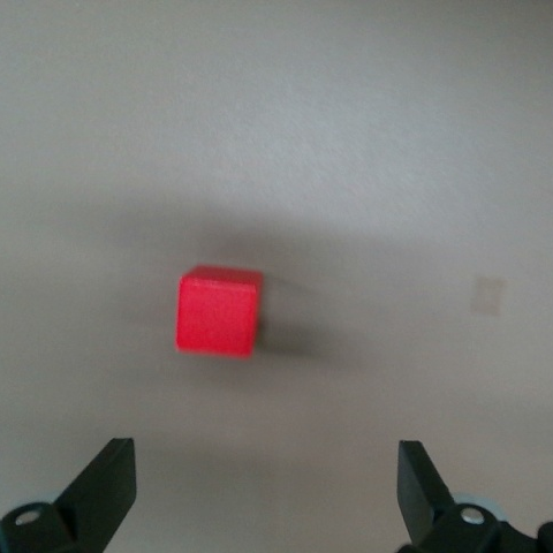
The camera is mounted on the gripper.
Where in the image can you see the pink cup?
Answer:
Not in view
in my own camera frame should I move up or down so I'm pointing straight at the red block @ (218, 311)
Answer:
Up
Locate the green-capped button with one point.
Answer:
No green-capped button visible
